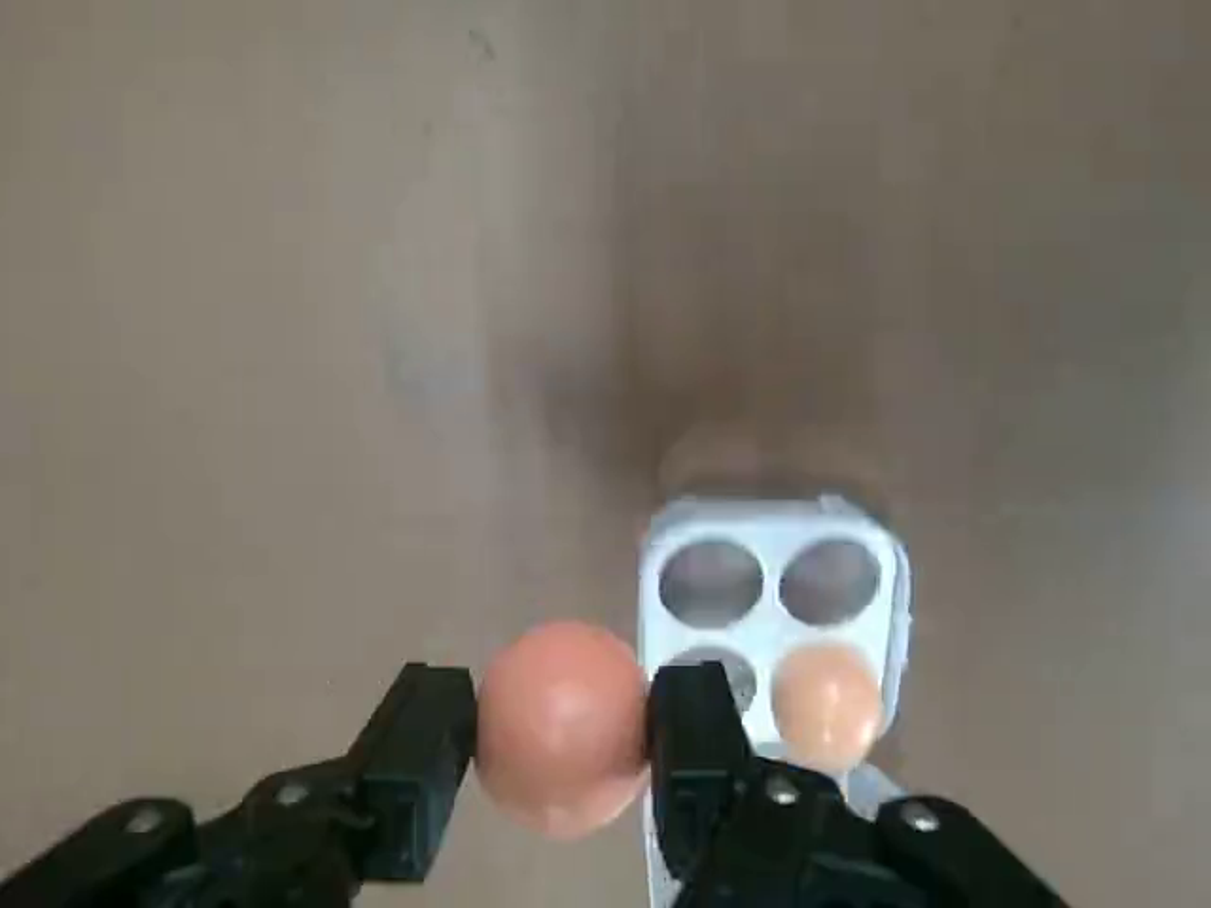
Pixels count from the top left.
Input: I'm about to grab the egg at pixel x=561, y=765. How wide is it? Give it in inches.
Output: 1.1 inches
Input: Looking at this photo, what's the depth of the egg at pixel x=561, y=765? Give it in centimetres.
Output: 12.2 centimetres
